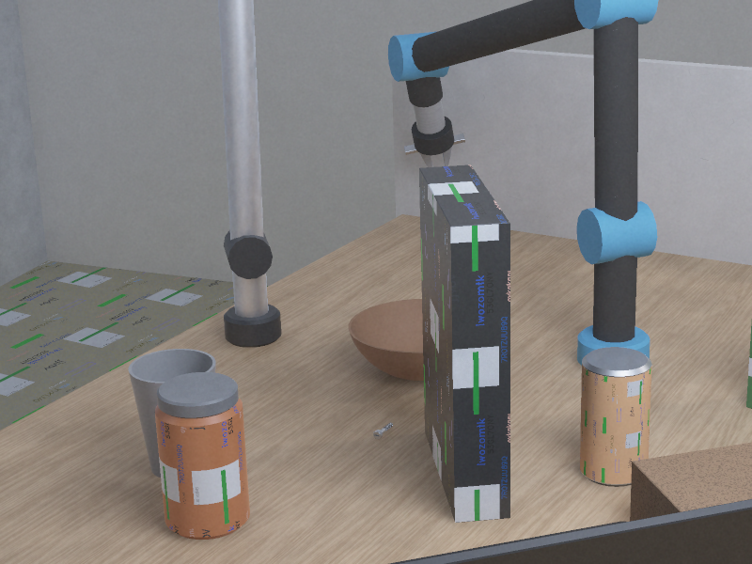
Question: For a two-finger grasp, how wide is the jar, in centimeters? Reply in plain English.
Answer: Around 8 centimeters, I'd say.

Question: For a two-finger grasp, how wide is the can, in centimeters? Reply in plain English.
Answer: Around 6 centimeters, I'd say.

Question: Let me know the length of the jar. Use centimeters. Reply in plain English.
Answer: It's 15 centimeters long.

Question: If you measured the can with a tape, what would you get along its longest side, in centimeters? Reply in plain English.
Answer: Roughly 13 centimeters.

